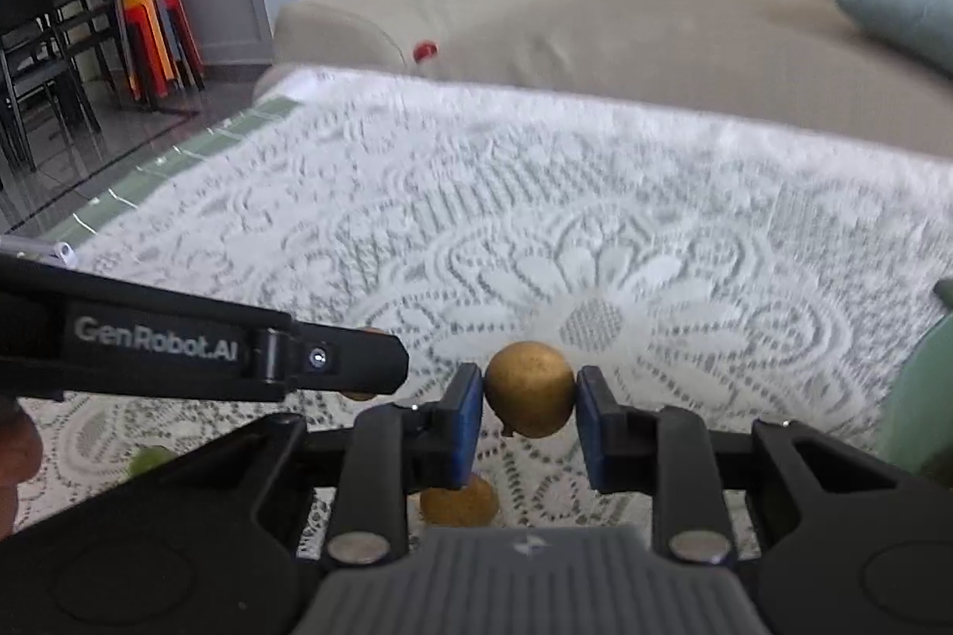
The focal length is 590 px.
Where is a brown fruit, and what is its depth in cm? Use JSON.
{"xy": [528, 382], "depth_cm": 13.5}
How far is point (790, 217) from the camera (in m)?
0.347
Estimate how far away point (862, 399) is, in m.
0.222
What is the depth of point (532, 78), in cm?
63.4
